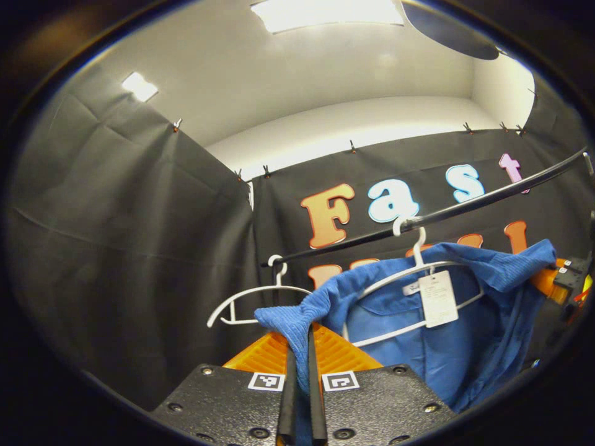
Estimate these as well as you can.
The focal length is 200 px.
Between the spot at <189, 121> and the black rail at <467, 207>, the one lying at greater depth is the spot at <189, 121>.
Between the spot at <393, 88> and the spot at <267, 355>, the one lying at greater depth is the spot at <393, 88>.
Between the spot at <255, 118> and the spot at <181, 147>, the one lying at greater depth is the spot at <255, 118>.
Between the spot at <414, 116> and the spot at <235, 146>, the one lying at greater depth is the spot at <235, 146>.
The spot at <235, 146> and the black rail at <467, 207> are 2.0 m apart.
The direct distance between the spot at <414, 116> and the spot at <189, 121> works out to 2.1 m.
